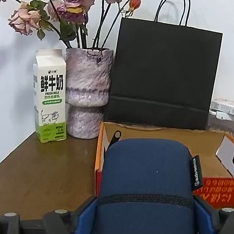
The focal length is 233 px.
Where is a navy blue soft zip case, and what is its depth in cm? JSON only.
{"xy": [146, 184], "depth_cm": 13.9}
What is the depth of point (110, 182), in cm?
14.4
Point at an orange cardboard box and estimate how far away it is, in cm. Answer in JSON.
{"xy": [228, 184], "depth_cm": 38.4}
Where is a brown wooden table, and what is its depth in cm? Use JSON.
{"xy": [28, 178], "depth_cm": 41.5}
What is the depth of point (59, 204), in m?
0.36
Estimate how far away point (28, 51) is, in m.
0.63
